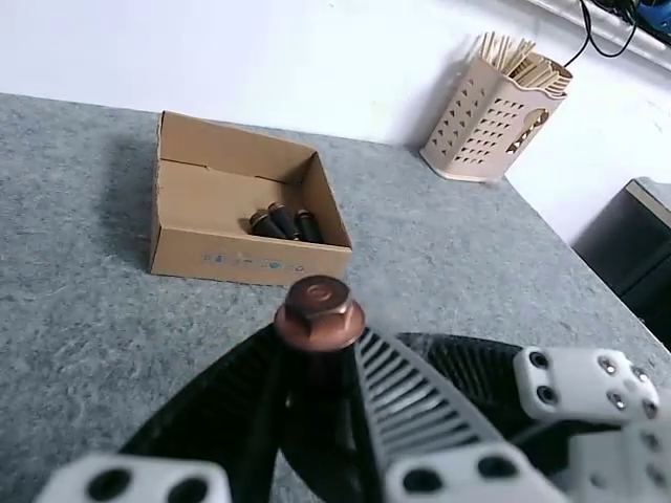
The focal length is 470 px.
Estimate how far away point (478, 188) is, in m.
0.644
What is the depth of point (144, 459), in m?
0.075
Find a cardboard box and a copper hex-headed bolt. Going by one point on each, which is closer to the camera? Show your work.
Cardboard box: pixel (217, 173), depth ≈ 44.7 cm
Copper hex-headed bolt: pixel (320, 319), depth ≈ 11.6 cm
Comparison: 11.6 < 44.7
Closer: copper hex-headed bolt
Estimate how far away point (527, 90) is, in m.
0.583
